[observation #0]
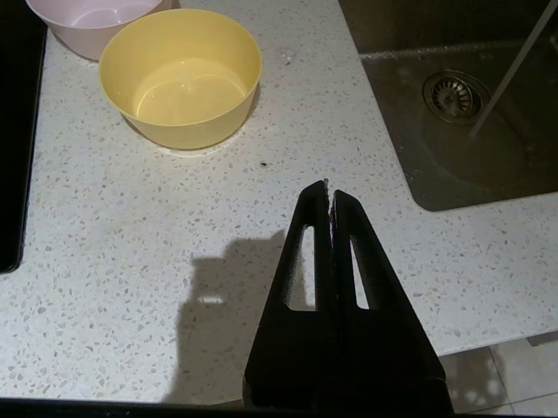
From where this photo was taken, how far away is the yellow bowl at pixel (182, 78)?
~342 millimetres
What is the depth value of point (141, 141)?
~315 millimetres
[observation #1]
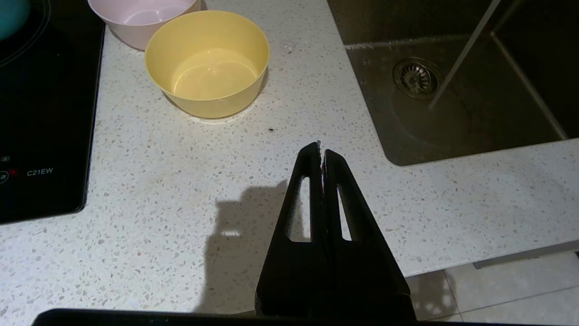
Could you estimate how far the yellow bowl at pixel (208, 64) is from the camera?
~338 millimetres
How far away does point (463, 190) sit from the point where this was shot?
~290 millimetres
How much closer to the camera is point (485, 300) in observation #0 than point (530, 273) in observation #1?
728 millimetres
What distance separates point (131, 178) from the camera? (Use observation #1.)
~277 millimetres
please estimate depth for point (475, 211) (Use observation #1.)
~280 millimetres
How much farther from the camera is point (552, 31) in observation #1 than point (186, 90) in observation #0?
270 millimetres
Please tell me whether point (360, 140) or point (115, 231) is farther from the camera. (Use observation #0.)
Point (360, 140)
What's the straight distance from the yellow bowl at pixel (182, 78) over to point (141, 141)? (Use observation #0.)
~71 millimetres
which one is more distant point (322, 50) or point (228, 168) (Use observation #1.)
Point (322, 50)
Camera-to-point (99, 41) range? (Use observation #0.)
~321 millimetres
